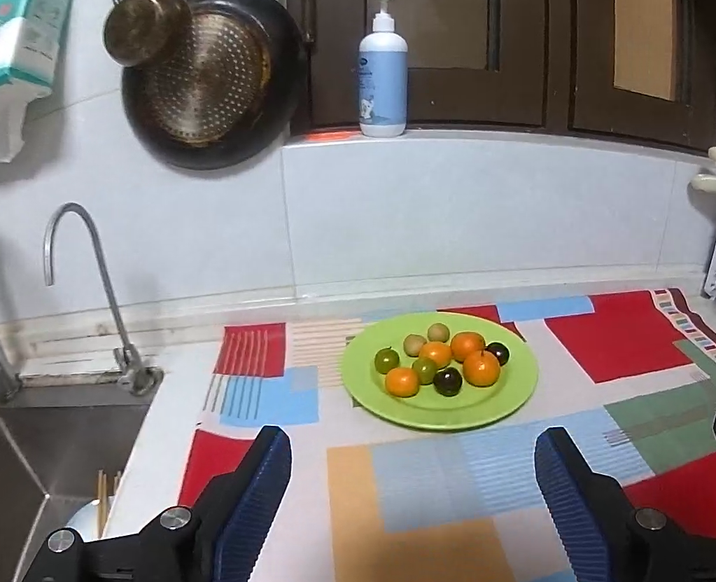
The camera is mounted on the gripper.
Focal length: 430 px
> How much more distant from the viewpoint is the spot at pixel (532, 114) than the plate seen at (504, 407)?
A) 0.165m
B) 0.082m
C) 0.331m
A) 0.165m
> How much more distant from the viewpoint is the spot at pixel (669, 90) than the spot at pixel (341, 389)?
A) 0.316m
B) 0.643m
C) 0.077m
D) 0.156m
C) 0.077m
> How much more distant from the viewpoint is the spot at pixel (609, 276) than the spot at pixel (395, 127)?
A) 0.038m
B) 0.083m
B) 0.083m
